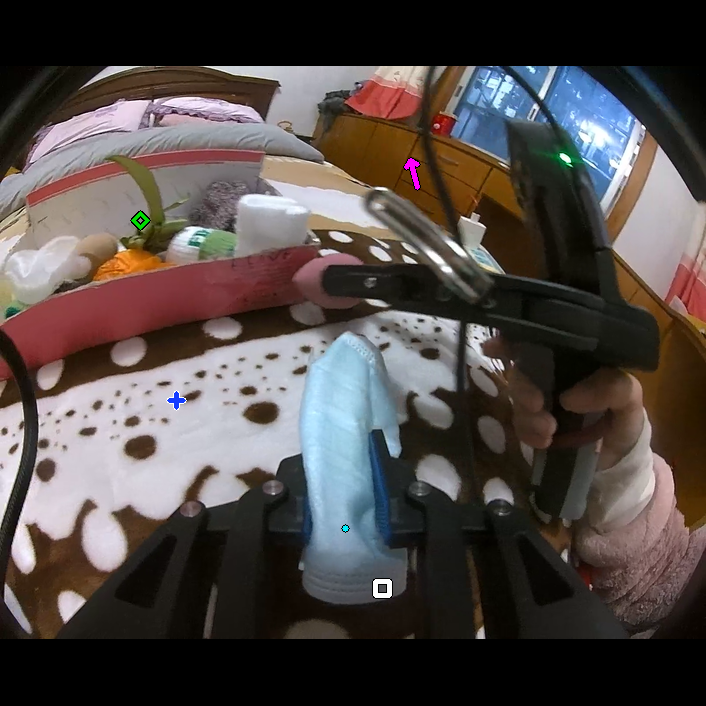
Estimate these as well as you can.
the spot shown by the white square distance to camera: 6.7 cm
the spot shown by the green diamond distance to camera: 19.7 cm
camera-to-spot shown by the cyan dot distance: 7.5 cm
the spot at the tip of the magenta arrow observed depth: 121.5 cm
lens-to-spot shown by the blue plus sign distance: 12.2 cm
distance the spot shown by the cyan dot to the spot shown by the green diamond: 32.5 cm
